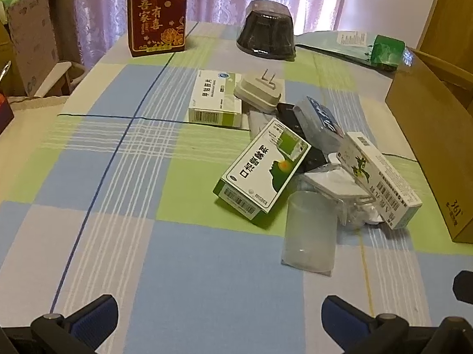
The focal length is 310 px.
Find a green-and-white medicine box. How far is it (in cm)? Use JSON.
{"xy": [259, 174], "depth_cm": 30.2}
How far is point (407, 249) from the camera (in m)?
0.31
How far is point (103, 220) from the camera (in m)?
0.30
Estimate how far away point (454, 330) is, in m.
0.07
